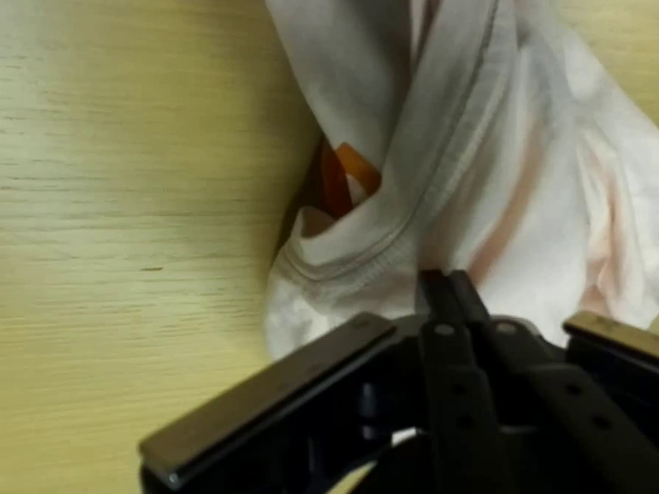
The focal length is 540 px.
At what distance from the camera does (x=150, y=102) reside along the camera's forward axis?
0.671ft

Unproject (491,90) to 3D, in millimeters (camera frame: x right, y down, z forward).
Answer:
(46, -44, 151)

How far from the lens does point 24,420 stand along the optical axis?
0.278m

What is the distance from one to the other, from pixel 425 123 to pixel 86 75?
0.121m

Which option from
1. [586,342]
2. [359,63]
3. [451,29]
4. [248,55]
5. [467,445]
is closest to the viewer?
[467,445]

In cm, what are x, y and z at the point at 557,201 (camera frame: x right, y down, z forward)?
(7.2, -1.4, 16.9)

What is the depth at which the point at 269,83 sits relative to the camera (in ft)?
0.691

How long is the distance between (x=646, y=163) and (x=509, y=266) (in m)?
0.106

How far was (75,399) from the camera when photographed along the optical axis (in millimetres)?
278

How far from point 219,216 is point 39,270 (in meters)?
0.077

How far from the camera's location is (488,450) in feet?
0.261

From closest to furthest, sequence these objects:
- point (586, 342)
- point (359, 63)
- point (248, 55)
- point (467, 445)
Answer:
point (467, 445)
point (586, 342)
point (359, 63)
point (248, 55)

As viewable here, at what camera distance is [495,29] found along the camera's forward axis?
0.151 metres

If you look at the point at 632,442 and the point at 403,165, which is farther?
the point at 403,165

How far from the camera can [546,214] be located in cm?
16.8

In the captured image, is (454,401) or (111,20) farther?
(111,20)

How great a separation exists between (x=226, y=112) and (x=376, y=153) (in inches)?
2.62

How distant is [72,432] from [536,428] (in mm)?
266

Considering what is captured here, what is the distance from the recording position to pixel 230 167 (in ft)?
0.743

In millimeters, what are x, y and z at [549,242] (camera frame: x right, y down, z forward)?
(71, -2, 171)

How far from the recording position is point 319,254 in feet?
0.620

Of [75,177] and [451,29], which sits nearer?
[451,29]

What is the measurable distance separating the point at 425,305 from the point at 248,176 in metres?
0.112
